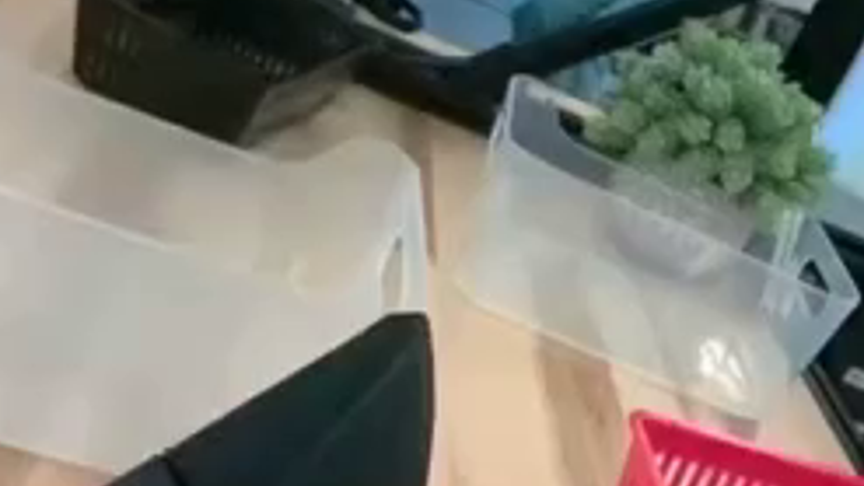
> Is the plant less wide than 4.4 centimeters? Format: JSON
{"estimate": false}
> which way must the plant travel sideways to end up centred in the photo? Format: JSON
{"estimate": "left"}
